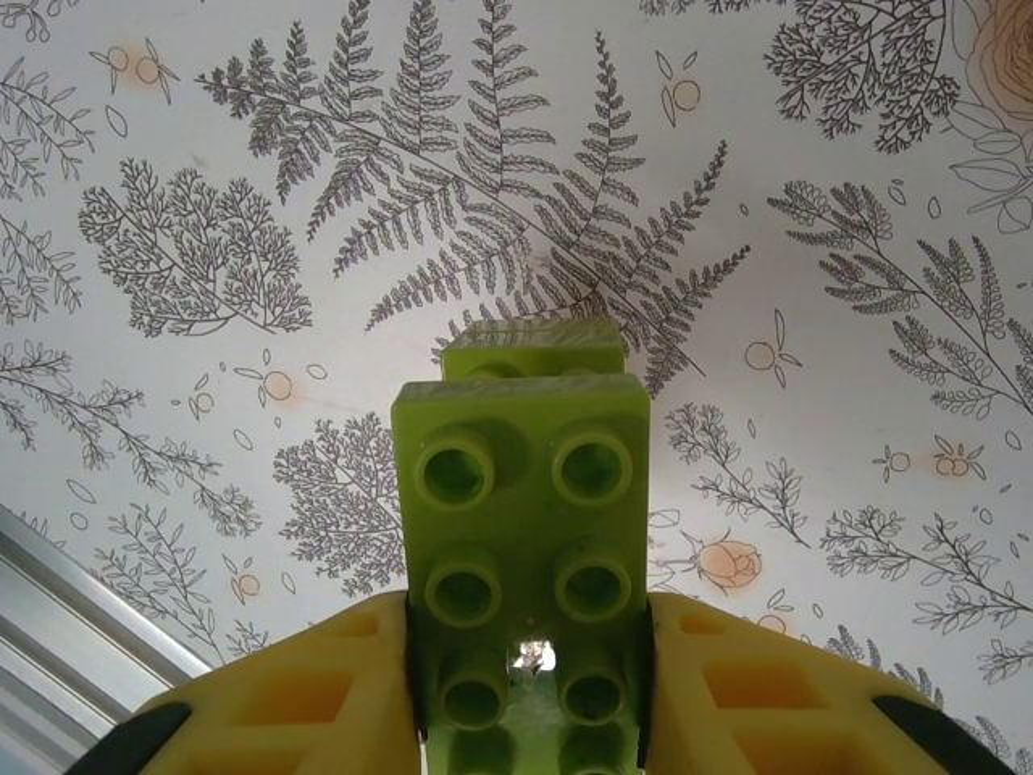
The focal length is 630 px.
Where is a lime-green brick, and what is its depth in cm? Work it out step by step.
Location: (525, 472)
Opposite edges: (409, 581), (644, 571)
Span in pixels = √((644 − 409)² + (581 − 571)²) = 235 px
Physical span ≈ 3.1 cm
Depth = focal length × physical span / span in pixels = 630 × 3.1 / 235 = 8.3 cm
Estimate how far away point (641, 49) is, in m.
0.16
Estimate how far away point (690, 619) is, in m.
0.08
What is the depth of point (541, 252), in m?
0.18
